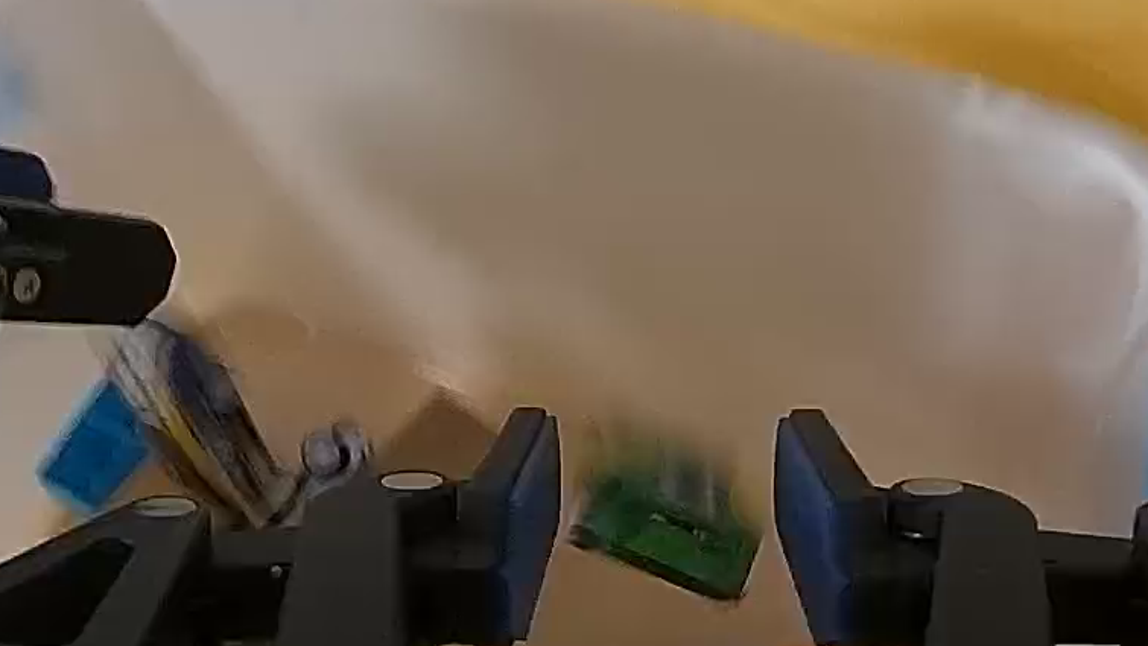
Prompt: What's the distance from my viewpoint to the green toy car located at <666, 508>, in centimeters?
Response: Its depth is about 28.1 cm.

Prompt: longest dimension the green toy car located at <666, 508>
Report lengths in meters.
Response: Approximately 0.048 m.

